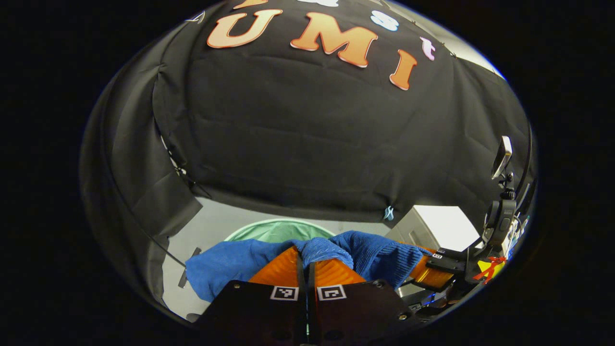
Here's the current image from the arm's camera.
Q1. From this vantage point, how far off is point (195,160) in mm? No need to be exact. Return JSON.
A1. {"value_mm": 766}

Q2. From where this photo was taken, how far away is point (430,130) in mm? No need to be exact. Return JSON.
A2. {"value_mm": 584}

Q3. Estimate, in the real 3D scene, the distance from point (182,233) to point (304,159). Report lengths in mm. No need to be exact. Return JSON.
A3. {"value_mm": 887}

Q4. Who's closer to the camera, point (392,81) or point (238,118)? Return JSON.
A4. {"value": "point (392,81)"}

